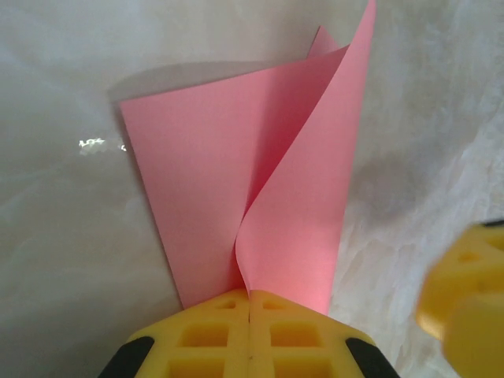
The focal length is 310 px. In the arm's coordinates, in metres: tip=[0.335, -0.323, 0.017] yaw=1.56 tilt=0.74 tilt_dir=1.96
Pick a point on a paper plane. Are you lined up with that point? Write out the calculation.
Paper plane: at (228, 181)
Going straight down, the gripper lands at: (248, 303)
Offset right in the picture ≈ -0.009 m
Offset up in the picture ≈ 0.039 m
Picture right, in the arm's axes = (cos(yaw), sin(yaw)) = (cos(1.56), sin(1.56)) = (0.011, 1.000)
Picture up, in the arm's axes = (-sin(yaw), cos(yaw)) = (-1.000, 0.011)
Move = offset right * picture right + offset up * picture up = -0.009 * (0.011, 1.000) + 0.039 * (-1.000, 0.011) = (-0.039, -0.009) m
Goal = tip + move = (0.335, -0.323) + (-0.039, -0.009) = (0.296, -0.332) m
Length of the move = sqrt((-0.039)^2 + (-0.009)^2) = 0.040 m
Lined up (within 0.02 m)? 0.040 >= 0.02, so no
